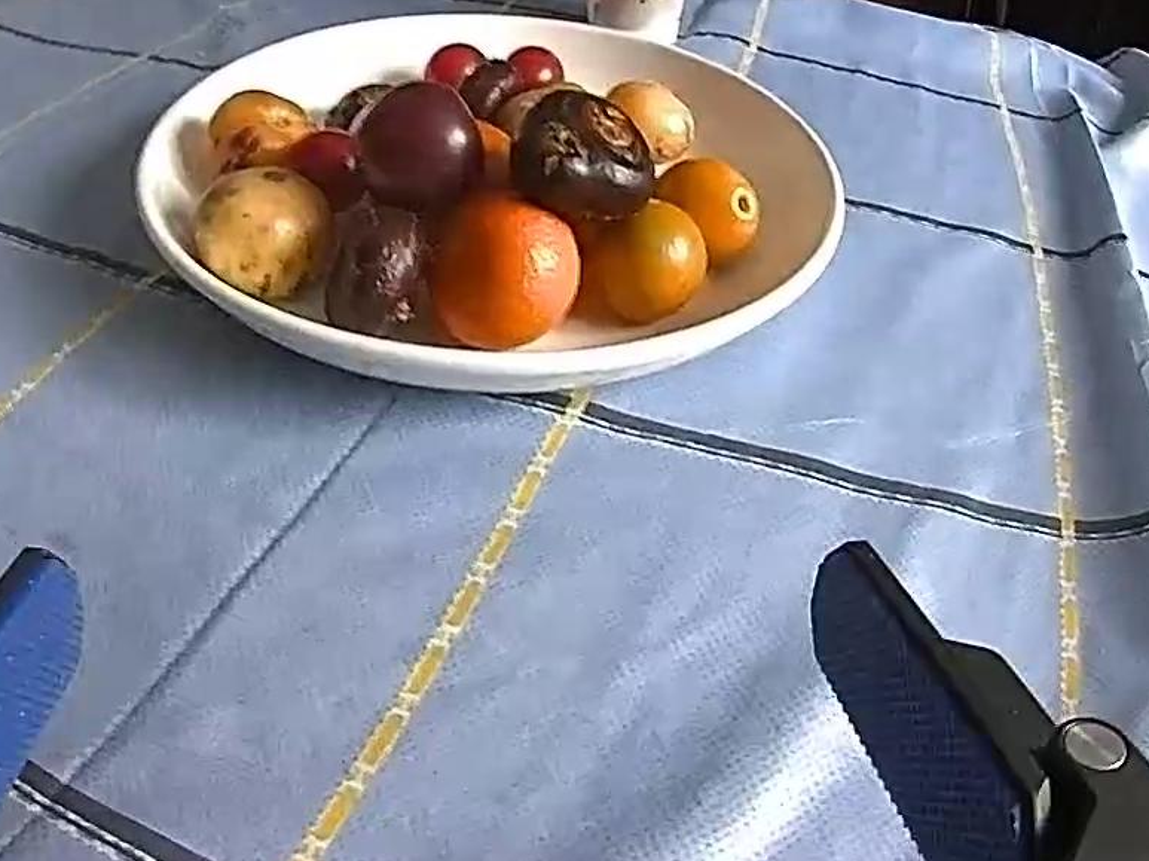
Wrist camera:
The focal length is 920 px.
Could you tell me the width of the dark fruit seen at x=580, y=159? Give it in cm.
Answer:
roughly 4 cm
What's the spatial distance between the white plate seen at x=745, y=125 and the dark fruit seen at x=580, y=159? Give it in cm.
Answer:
roughly 15 cm
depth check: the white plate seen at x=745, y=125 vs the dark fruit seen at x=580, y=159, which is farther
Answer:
the white plate
